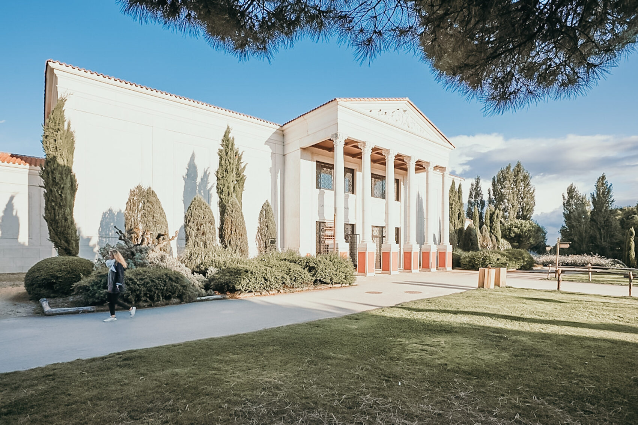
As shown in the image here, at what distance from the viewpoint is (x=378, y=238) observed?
75.9ft

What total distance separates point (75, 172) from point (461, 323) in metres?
14.5

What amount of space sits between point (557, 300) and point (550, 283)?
237 inches

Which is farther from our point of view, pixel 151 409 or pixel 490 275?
pixel 490 275

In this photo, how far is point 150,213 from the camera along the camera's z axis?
45.4ft

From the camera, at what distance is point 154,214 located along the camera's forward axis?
45.6 ft

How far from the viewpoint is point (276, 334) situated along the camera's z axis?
5.73m

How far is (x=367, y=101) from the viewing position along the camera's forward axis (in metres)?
18.5

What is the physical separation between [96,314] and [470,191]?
3878 centimetres

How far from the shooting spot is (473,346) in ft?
16.4

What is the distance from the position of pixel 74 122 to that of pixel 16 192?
4.13 m

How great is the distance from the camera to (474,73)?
526 centimetres

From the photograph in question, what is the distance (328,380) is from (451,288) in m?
10.3

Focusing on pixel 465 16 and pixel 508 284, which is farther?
pixel 508 284

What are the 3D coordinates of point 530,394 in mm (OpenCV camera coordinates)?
(2075, 1789, 3338)

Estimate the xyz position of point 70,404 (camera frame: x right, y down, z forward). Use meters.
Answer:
(-2.25, 1.74, 3.08)

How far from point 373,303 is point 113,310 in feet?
20.2

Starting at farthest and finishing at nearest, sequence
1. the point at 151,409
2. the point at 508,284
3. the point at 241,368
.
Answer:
the point at 508,284
the point at 241,368
the point at 151,409

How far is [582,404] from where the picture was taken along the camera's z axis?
124 inches

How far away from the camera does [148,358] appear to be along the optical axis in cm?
444

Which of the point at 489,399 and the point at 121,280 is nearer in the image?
the point at 489,399

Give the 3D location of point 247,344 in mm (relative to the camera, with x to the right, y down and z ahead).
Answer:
(-1070, 1981, 5117)

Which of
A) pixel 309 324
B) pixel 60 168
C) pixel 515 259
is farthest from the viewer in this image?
pixel 515 259
